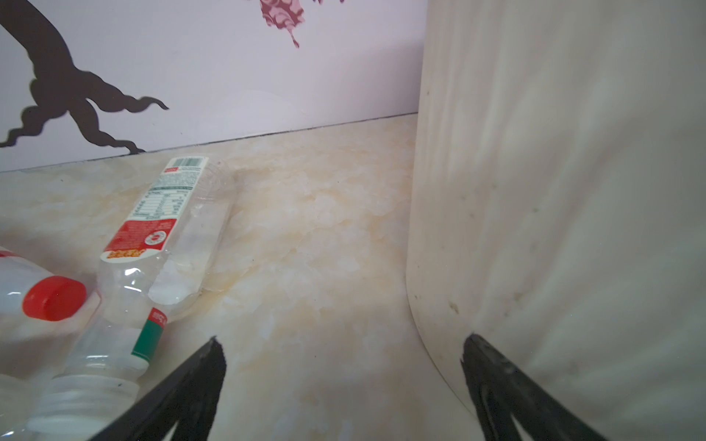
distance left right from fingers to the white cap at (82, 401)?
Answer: 13.1 centimetres left.
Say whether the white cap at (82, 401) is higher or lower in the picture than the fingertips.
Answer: Lower.
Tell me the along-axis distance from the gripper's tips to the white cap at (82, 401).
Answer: 1.1 centimetres.
